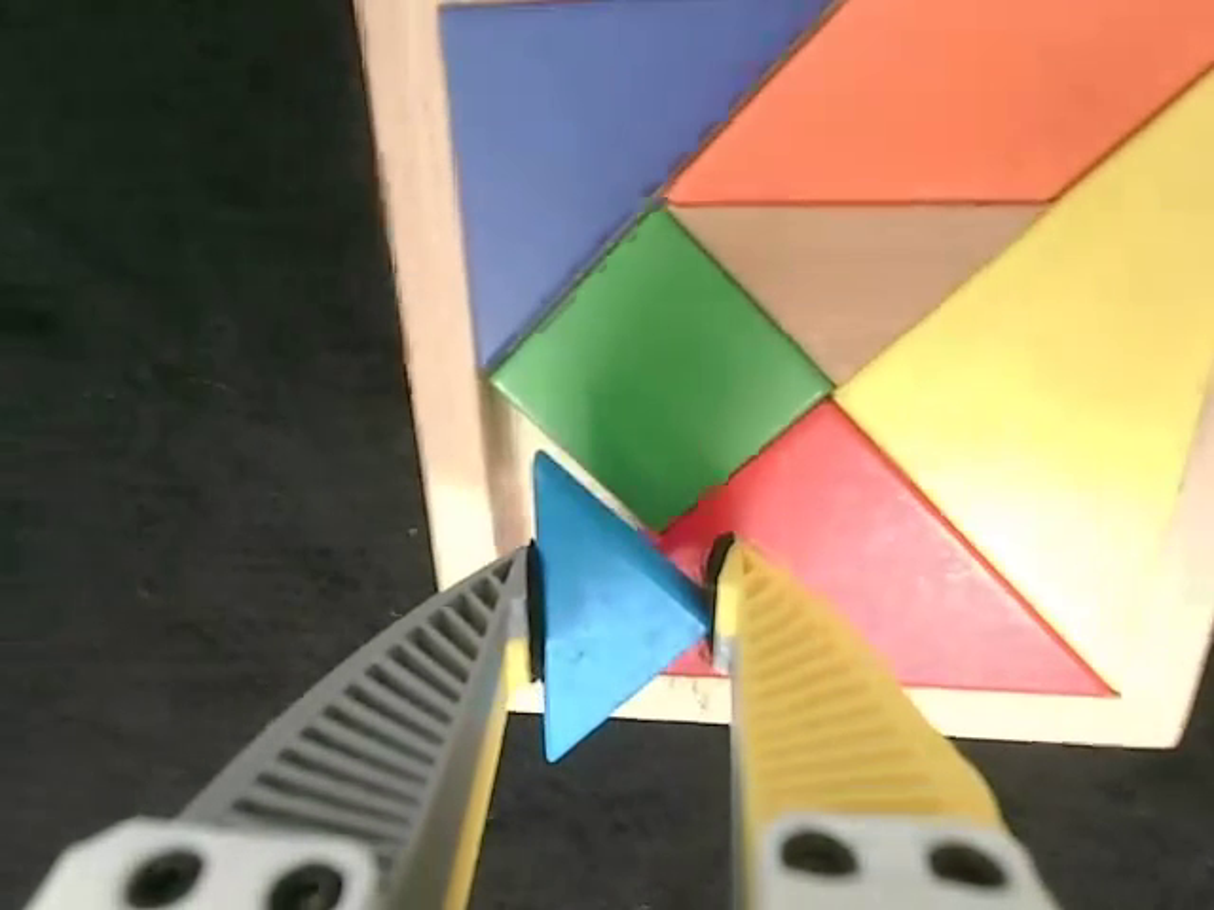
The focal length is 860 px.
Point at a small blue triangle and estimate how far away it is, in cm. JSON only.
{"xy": [587, 643], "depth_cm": 12.1}
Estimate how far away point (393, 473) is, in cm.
14.5
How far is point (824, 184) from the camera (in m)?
0.115
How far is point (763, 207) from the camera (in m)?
0.117
